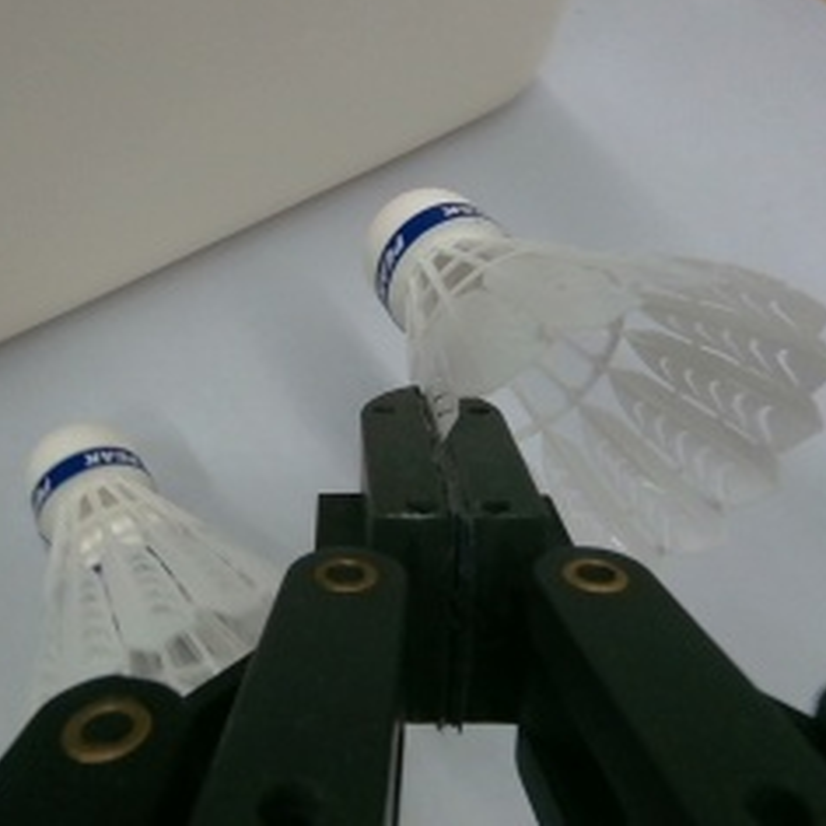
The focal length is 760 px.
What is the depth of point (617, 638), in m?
0.063
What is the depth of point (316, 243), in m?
0.222
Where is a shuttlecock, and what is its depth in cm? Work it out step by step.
Location: (652, 362)
Edges: (407, 338), (797, 440)
Apparent size = √((797 − 407)² + (440 − 338)²) = 403 px
Actual size ≈ 6.3 cm
Distance from the camera = focal length × actual size / apparent size = 760 × 6.3 / 403 = 11.9 cm
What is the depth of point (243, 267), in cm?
21.7
